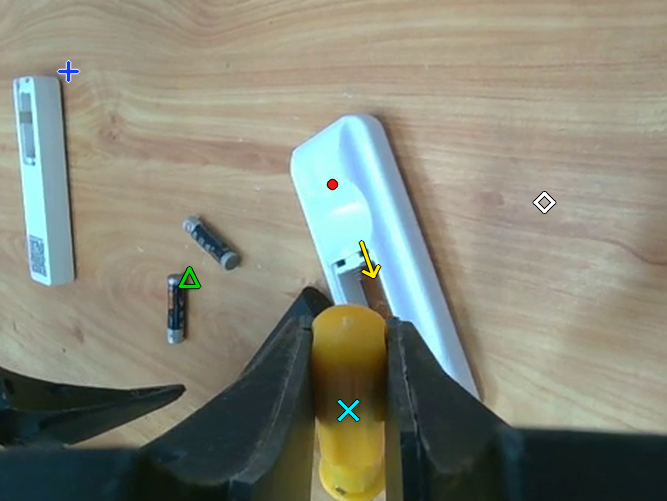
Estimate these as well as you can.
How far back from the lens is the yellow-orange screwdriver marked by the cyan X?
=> Around 134 mm
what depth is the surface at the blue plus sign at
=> Around 444 mm
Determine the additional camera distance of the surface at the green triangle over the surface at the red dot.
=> Around 117 mm
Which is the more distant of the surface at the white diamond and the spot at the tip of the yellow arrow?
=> The spot at the tip of the yellow arrow
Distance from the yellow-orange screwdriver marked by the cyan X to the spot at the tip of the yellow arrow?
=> Around 132 mm
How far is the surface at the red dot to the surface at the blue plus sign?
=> Around 279 mm
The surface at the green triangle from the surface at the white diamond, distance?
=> Around 226 mm
